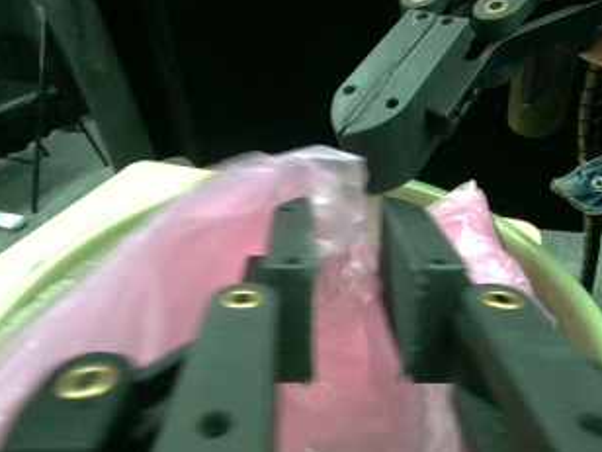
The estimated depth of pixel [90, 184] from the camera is 192.4 centimetres.
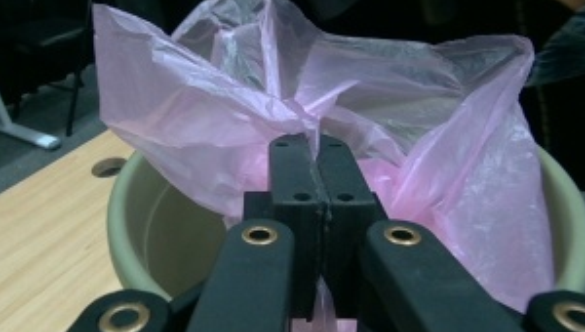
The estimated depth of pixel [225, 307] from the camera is 5.8 centimetres.
